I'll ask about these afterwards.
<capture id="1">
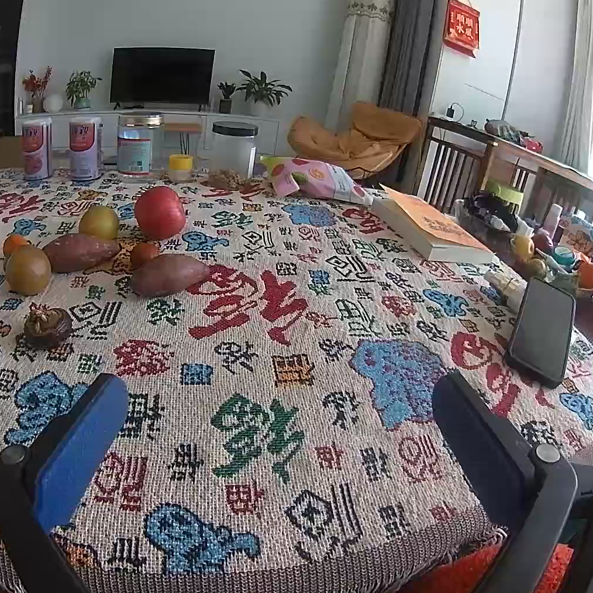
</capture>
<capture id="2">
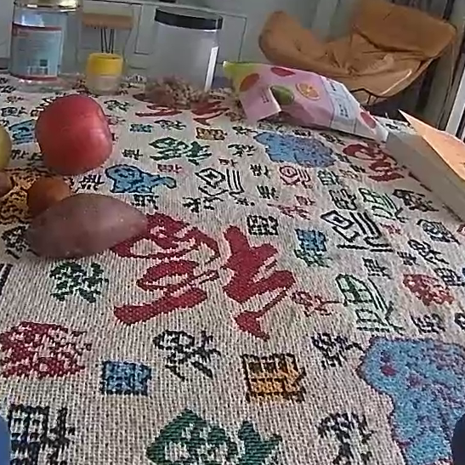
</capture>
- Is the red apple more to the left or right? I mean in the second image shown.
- Left
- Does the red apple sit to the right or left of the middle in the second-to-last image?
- Left
